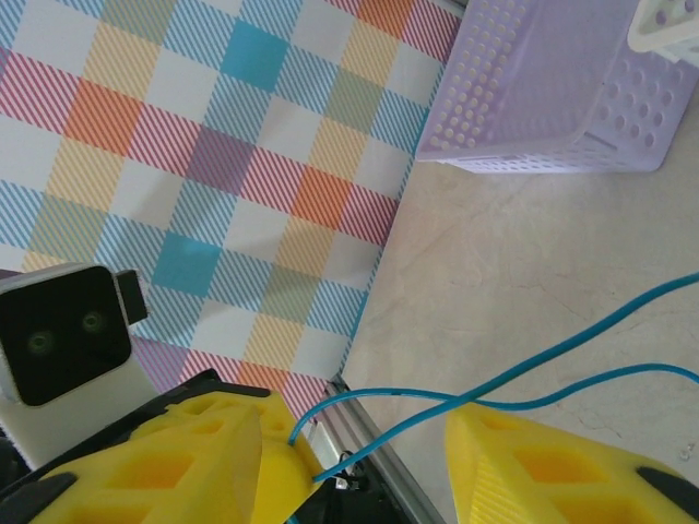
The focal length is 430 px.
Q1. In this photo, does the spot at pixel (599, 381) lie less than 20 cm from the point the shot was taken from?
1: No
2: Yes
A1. 1

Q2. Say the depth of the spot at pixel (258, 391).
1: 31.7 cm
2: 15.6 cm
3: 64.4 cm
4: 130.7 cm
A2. 2

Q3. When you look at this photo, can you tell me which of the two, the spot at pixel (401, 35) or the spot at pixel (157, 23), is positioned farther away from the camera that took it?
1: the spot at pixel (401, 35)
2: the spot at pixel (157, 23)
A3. 1

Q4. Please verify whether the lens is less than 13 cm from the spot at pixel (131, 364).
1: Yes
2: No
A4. 2

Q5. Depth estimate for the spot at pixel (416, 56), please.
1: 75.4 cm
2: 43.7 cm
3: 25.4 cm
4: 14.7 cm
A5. 1

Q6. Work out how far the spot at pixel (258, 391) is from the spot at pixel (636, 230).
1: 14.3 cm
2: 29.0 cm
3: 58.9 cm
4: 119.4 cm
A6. 2

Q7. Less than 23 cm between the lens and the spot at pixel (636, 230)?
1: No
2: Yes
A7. 1

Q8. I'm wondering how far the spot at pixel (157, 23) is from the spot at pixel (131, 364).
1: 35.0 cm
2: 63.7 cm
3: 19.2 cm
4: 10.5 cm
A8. 2

